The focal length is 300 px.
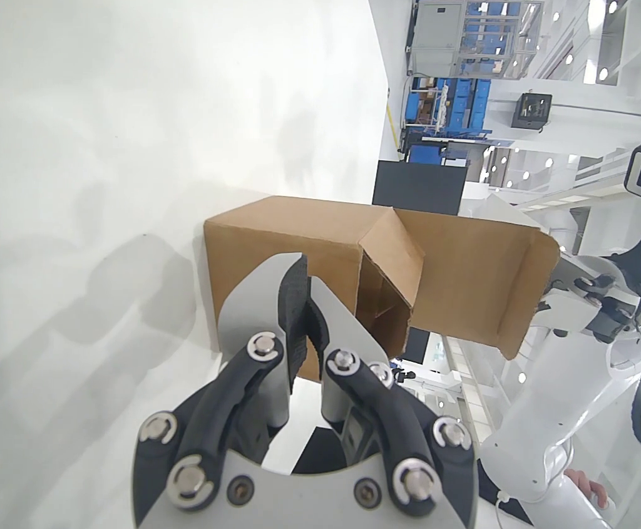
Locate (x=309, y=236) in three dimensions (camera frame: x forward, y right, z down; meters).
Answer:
(0.141, -0.005, -0.013)

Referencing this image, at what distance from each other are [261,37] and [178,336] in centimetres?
17.1

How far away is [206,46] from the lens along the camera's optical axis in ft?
0.434

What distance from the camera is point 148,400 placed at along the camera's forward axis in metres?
0.128

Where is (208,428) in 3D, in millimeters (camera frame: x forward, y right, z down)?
(59, -24, 35)

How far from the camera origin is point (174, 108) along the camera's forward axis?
0.121 meters

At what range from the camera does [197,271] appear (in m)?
0.151

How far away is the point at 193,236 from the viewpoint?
5.65 inches

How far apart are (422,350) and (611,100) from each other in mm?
8818

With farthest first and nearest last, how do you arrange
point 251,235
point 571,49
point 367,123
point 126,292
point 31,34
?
point 571,49, point 367,123, point 251,235, point 126,292, point 31,34

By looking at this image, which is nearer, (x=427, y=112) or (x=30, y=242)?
(x=30, y=242)

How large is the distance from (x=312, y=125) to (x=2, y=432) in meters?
0.268

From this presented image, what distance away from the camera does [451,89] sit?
6.829 m

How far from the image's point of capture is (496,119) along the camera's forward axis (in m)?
7.221

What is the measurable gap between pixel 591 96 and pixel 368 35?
9.110 metres

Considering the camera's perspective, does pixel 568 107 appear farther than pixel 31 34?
Yes

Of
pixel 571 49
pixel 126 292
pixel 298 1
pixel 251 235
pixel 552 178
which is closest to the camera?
pixel 126 292

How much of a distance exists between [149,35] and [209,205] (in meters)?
0.071

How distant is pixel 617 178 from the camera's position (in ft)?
22.404

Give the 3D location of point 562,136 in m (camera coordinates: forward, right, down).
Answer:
(7.053, 5.598, -2.960)

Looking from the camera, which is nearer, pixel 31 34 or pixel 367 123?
pixel 31 34

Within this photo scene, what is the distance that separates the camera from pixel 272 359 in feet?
0.248

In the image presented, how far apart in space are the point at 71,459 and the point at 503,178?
10.048 meters
